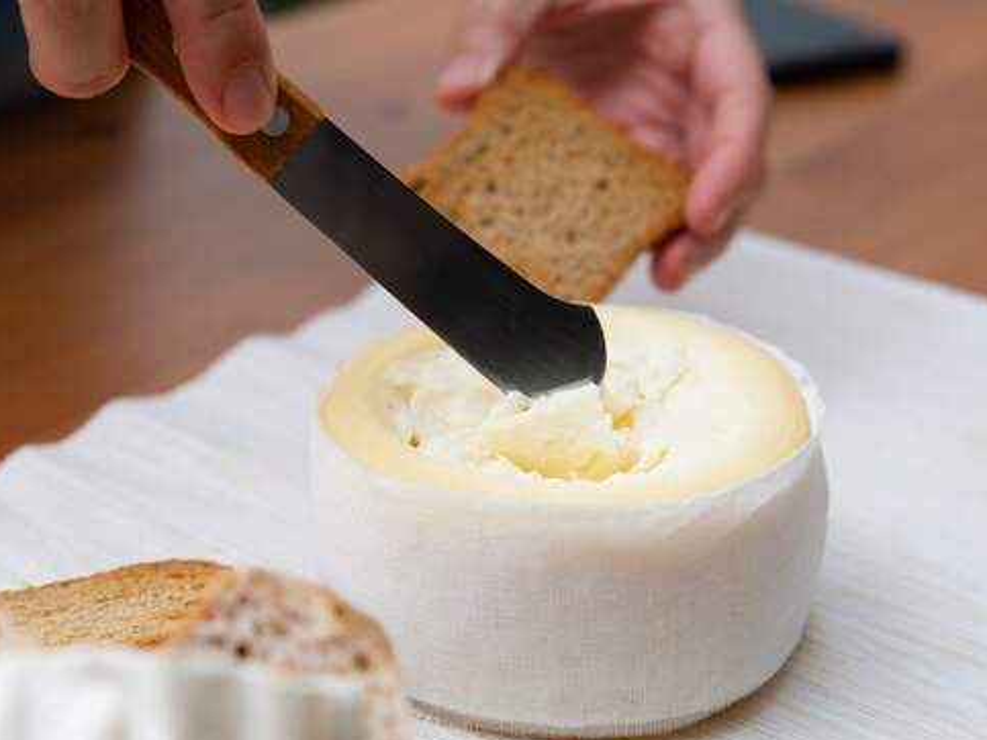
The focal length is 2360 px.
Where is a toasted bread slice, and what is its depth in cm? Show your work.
Position in the image: (552, 187)
Opposite edges: (446, 140), (665, 236)
Apparent size = sqrt((665 - 446)^2 + (236 - 140)^2) = 239 px
True size ≈ 6.2 cm
Distance = focal length * true size / apparent size = 2360 * 6.2 / 239 = 61.2 cm
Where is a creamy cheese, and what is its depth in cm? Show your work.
Position in the image: (587, 430)
Opposite edges: (321, 418), (808, 413)
Apparent size = sqrt((808 - 321)^2 + (418 - 413)^2) = 487 px
True size ≈ 9.8 cm
Distance = focal length * true size / apparent size = 2360 * 9.8 / 487 = 47.5 cm
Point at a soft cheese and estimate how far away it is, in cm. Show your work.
Position in the image: (577, 524)
Opposite edges: (311, 524), (822, 528)
Apparent size = sqrt((822 - 311)^2 + (528 - 524)^2) = 511 px
True size ≈ 10.0 cm
Distance = focal length * true size / apparent size = 2360 * 10.0 / 511 = 46.2 cm
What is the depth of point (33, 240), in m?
0.67
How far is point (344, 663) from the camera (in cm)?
35.8
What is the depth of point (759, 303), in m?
0.66
